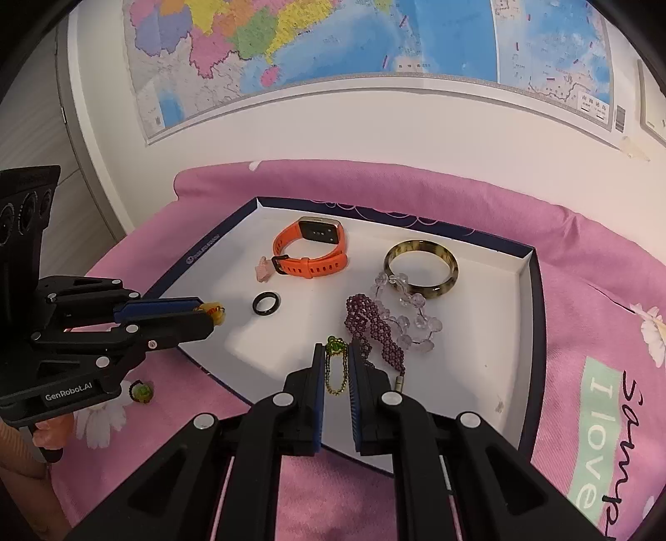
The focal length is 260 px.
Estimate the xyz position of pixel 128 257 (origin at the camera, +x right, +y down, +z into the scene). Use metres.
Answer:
(-0.329, -0.048, 0.308)

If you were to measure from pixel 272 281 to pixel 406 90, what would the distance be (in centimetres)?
24.0

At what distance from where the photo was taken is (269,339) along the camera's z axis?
0.176 m

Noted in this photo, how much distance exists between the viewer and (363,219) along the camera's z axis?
0.765ft

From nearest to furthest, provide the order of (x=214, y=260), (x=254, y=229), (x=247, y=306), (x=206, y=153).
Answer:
(x=247, y=306) < (x=214, y=260) < (x=254, y=229) < (x=206, y=153)

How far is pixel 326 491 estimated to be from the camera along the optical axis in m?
0.104

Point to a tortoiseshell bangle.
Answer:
(420, 266)

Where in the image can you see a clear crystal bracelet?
[410, 315]

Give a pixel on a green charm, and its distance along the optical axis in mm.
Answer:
(336,346), 126 mm

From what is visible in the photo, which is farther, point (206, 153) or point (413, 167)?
point (206, 153)

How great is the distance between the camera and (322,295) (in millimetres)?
197

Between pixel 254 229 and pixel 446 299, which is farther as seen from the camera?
pixel 254 229

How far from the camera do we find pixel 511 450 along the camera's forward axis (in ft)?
0.159

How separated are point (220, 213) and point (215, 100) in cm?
20.7

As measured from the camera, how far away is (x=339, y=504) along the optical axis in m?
0.097

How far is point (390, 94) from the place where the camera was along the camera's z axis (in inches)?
8.31

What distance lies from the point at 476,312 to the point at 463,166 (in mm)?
167

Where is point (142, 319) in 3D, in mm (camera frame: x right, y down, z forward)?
(-100, 16, 105)

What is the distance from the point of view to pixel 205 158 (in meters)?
0.422

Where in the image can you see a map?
(333, 42)

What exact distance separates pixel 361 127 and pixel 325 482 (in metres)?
0.330

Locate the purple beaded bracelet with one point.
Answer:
(374, 329)
